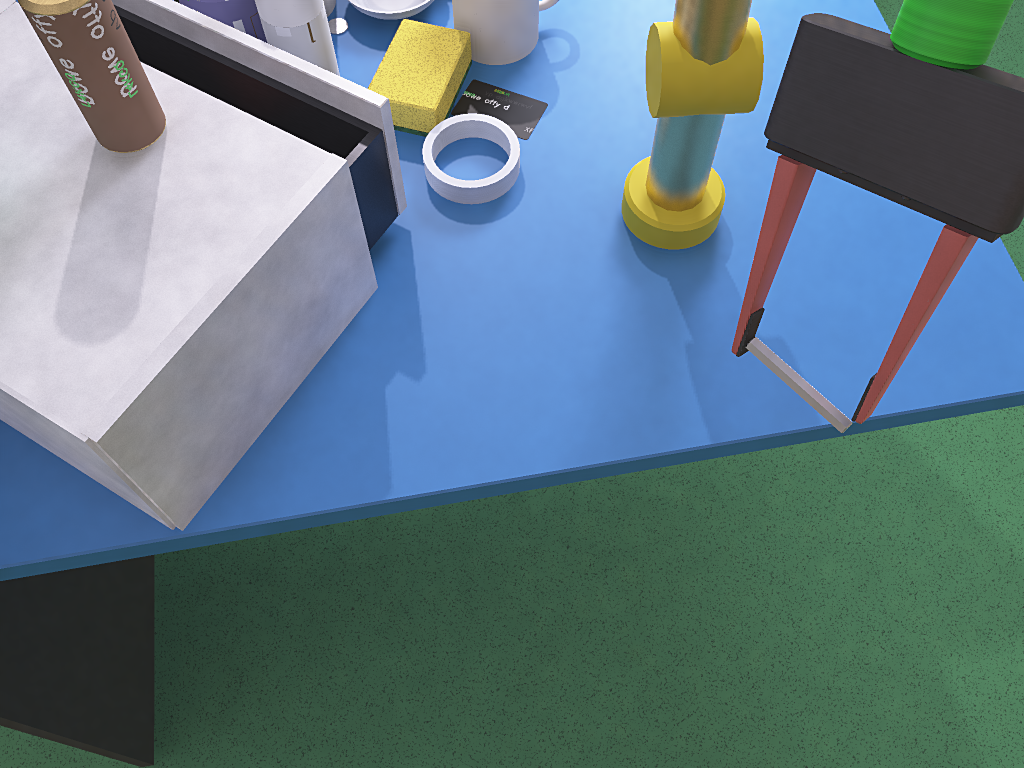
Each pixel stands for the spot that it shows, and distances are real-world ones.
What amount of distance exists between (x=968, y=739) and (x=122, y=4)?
161.5 cm

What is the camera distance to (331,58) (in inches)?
35.26

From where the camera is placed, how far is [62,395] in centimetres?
60.2

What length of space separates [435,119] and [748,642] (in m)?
1.123

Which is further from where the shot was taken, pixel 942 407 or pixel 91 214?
pixel 942 407

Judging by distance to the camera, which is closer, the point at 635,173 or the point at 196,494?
the point at 196,494

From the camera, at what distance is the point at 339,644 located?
1625mm

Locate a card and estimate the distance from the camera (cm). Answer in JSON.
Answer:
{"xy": [501, 107], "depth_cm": 94.3}

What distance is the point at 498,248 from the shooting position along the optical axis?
0.861 metres

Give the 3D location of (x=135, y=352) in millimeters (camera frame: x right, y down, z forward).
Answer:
(-251, -21, 616)

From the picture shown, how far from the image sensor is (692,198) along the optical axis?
2.702 feet

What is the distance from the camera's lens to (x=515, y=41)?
951 millimetres

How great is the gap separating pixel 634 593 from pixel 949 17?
1371 millimetres

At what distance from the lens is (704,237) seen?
0.853 m

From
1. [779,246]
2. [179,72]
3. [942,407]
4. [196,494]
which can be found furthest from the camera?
[179,72]

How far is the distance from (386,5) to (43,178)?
466 millimetres

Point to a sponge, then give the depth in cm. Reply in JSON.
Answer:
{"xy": [423, 74], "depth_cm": 91.1}

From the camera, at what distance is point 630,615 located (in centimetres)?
164.5

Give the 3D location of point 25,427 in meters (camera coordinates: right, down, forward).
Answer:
(-0.378, 0.034, 0.720)
